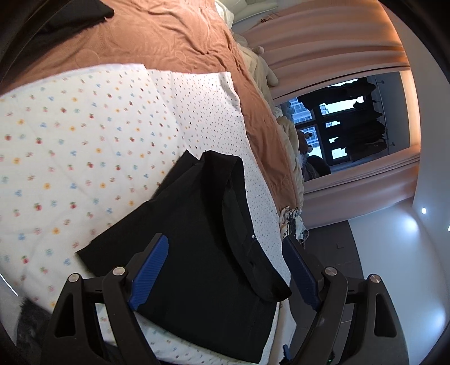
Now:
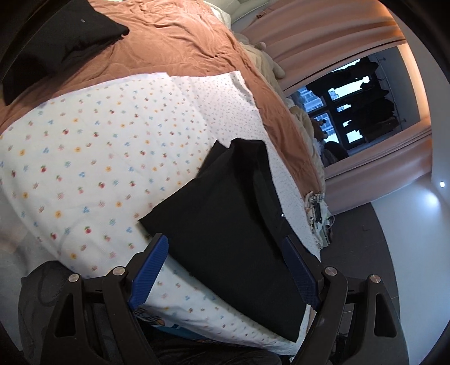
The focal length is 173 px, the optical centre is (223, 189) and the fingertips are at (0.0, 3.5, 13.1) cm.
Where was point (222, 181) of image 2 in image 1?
[184, 203]
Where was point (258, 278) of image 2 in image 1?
[217, 308]
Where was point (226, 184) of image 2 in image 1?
[189, 205]
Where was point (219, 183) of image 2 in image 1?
[180, 204]
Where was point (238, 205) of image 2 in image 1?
[201, 229]
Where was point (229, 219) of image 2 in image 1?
[189, 246]
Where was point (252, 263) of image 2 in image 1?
[212, 293]
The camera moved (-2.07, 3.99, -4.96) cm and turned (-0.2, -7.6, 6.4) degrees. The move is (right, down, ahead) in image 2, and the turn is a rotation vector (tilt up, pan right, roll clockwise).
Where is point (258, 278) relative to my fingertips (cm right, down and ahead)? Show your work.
Same point in image 1: (217, 308)
Lens distortion: too large to triangulate
Estimated depth ≈ 32.9 cm
Right of the camera ≈ 7.4 cm
Down from the camera ≈ 19.1 cm
Offset = (right, down, depth) - fingertips = (7.4, 19.1, 32.9) - (0.0, 3.5, 13.1) = (7.4, 15.6, 19.8) cm
Between the fingers? no
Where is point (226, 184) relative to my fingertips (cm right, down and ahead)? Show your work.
Same point in image 1: (189, 205)
Lens distortion: small
With the camera's turn undone = (189, 205) rotated by (0.2, 7.6, -6.4) degrees = (214, 206)
Shift in y = 206 - 184 = 22 px
Pixels from centre = 206 - 189 = 17 px
Depth = (focal length × move down - pixels from centre × move ahead) / shift = (173 × 3.99 - 17 × (-4.96)) / 22 = (690.27 - (-84.32)) / 22 = 774.59 / 22 = 35.2 cm
Right of the camera = (x - centre x) × depth / focal length = (226 - 223) × 35.2 / 173 = 0.6 cm
Down from the camera = (y - centre y) × depth / focal length = (184 - 189) × 35.2 / 173 = -1.0 cm
Offset = (right, down, depth) - fingertips = (0.6, -1.0, 35.2) - (0.0, 3.5, 13.1) = (0.6, -4.5, 22.1) cm
Between the fingers? no
